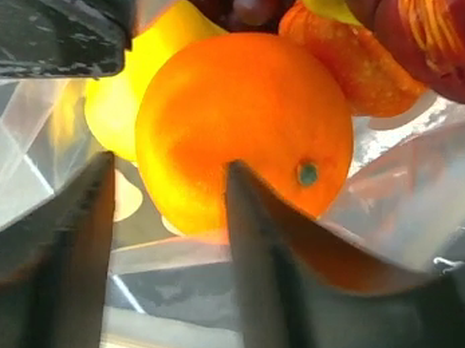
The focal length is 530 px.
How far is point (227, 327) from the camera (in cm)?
40.0
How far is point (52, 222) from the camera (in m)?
0.092
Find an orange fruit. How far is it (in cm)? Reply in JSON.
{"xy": [248, 98], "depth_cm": 15.6}
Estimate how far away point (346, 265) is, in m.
0.072
